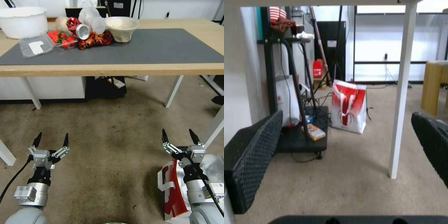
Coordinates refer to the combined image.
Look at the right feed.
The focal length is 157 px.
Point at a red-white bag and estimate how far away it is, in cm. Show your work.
Location: (348, 106)
Opposite edges: (331, 106), (366, 107)
Apparent size = √((366 − 331)² + (107 − 106)²) = 35 px
True size ≈ 30.5 cm
Distance = focal length × true size / apparent size = 157 × 30.5 / 35 = 136.8 cm
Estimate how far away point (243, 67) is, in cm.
84.3
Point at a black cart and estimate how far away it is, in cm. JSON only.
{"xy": [302, 137], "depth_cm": 112.7}
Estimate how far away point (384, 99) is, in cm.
221.5
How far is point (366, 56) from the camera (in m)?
2.92
